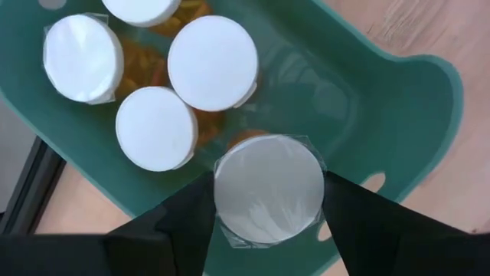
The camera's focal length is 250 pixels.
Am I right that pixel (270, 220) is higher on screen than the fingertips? No.
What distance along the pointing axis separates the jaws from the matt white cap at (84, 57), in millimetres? ~37 mm.
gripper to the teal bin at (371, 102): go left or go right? Right.
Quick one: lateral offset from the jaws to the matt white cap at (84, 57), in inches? Left by 3.7 in.
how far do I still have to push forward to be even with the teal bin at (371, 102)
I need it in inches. ~2.5 in.
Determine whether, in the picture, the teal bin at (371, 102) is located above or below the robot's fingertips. Above.
